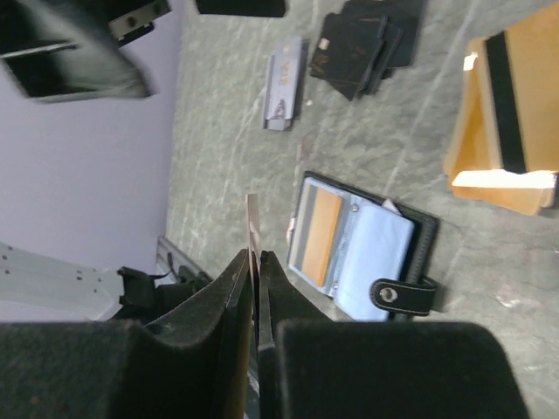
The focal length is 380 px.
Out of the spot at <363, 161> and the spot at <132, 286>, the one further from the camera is the spot at <132, 286>.
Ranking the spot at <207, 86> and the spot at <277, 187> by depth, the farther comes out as the spot at <207, 86>.
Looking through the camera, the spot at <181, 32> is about 83.1 centimetres away.
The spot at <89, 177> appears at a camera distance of 78.6 centimetres.
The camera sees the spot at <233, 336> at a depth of 7.7 centimetres.
